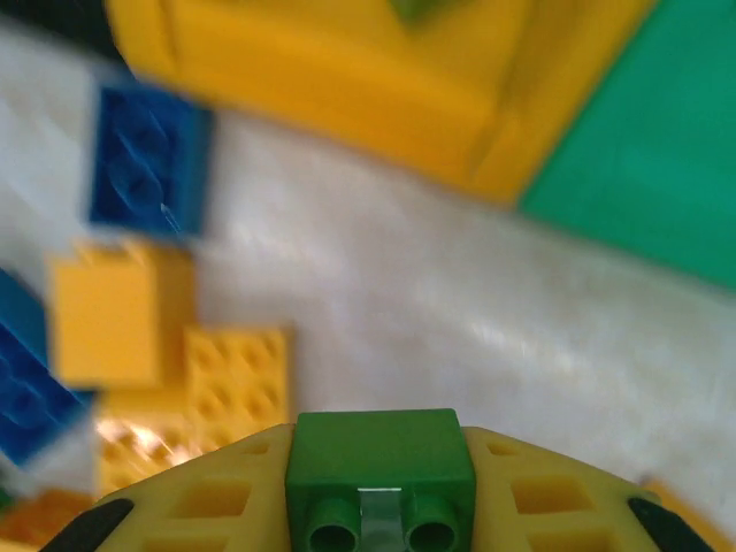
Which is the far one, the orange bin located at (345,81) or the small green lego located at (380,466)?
The orange bin lies farther out.
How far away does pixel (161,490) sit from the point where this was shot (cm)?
Pixel (161,490) sits about 6.8 centimetres away.
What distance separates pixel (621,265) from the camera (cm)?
Close to 16.2 centimetres.
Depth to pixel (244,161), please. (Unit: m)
Depth: 0.163 metres.
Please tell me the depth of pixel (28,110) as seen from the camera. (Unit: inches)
The camera is 6.4 inches from pixel (28,110).
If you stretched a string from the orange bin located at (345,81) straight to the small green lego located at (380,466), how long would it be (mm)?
Somewhere around 95 millimetres.
